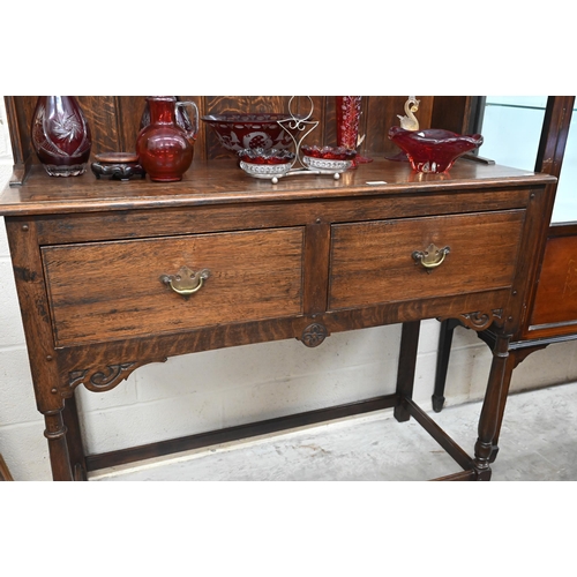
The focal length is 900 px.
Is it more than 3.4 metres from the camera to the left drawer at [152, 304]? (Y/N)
N

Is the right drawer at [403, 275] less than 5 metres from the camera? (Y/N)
Y

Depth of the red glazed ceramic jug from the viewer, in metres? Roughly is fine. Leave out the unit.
1.8

